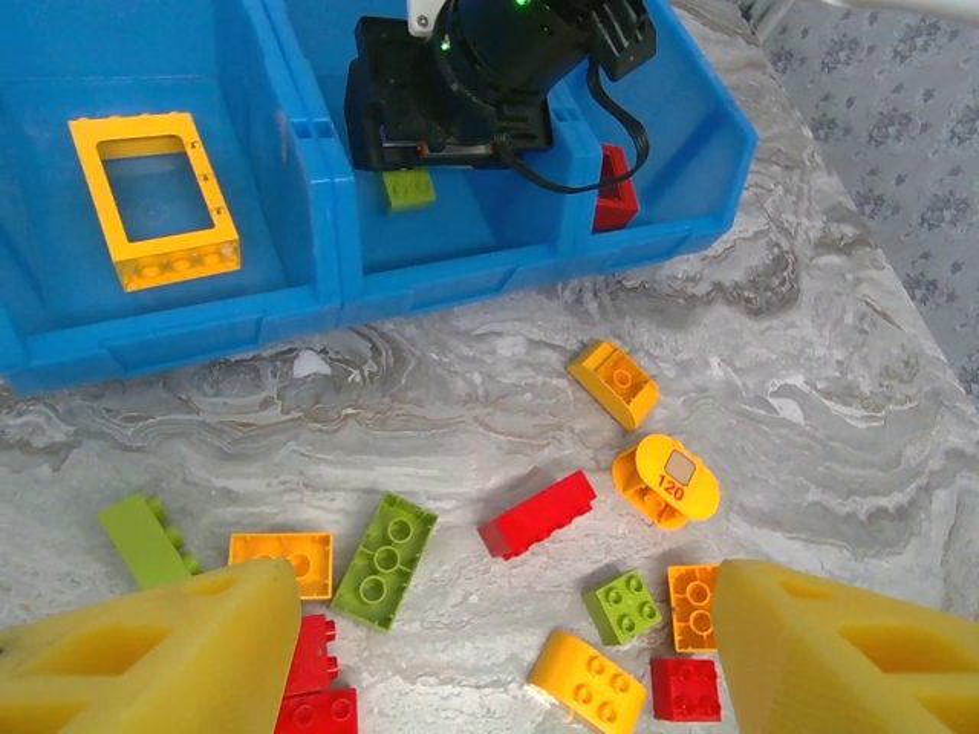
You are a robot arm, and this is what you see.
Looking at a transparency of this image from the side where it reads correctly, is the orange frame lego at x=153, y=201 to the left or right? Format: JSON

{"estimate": "left"}

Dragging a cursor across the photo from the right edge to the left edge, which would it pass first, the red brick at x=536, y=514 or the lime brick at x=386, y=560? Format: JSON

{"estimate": "the red brick"}

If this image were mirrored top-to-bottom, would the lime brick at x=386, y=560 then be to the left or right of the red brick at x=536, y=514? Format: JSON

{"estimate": "left"}

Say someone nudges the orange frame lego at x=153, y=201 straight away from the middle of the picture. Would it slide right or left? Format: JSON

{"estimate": "left"}

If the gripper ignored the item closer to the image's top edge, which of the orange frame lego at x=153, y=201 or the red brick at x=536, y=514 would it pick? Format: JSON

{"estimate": "the red brick"}

